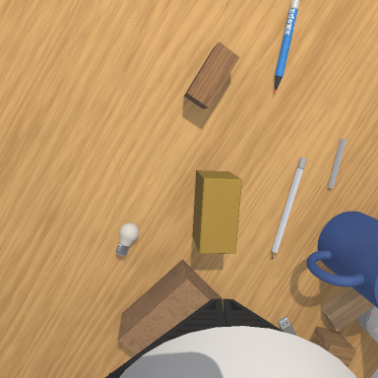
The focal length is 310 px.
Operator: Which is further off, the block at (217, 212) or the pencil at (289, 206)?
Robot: pencil
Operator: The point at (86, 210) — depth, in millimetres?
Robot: 325
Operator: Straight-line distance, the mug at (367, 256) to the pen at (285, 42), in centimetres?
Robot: 22.4
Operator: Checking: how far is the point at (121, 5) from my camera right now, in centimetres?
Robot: 28.9
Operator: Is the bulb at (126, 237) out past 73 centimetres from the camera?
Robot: No
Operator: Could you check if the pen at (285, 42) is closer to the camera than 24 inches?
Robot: Yes
